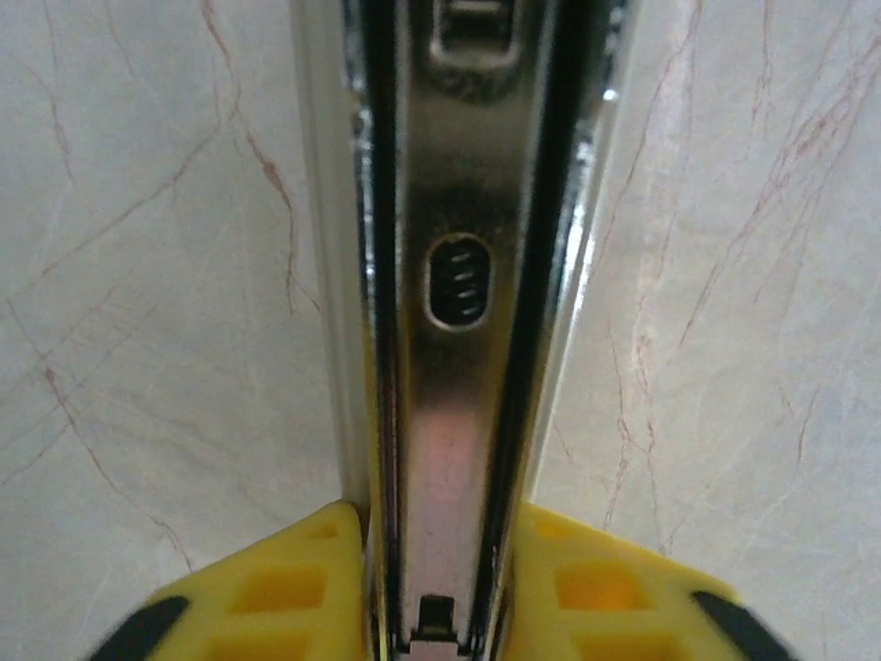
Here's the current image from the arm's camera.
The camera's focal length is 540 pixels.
Question: what's the side-to-side gap from the fingers to the stapler at x=461, y=207
Use mm.
Answer: Best guess: 2 mm to the right.

Question: camera image wise should i go up or down to be aiming at the stapler at x=461, y=207
Answer: Direction: up.

